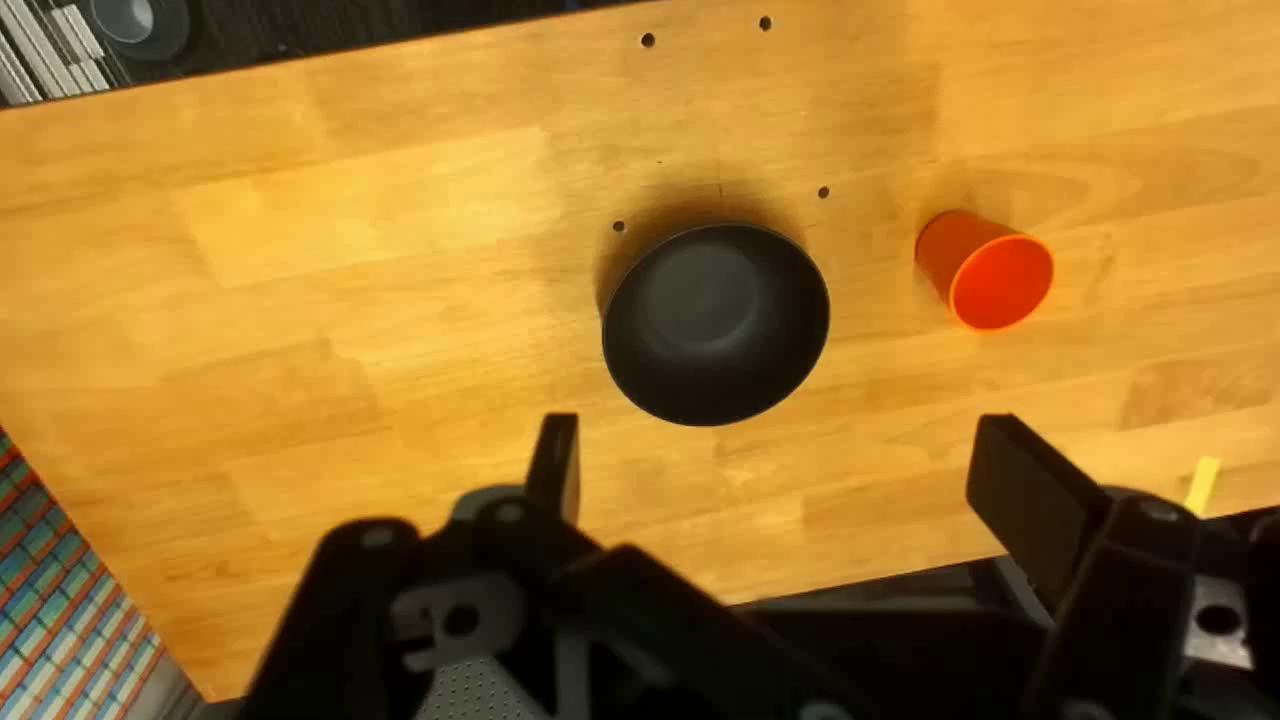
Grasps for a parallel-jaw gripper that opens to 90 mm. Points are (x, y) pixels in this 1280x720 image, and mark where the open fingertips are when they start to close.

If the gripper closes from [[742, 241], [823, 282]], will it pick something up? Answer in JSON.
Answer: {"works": false, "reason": "too_narrow"}

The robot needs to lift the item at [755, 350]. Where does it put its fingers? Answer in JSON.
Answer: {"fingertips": [[599, 361], [692, 325]]}

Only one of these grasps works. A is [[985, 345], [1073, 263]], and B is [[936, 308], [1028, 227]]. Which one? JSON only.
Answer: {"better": "B", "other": "slips"}

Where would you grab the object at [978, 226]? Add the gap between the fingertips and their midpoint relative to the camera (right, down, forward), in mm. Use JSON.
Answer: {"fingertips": [[929, 301], [1013, 214]], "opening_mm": 90, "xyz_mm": [262, -84, 589]}

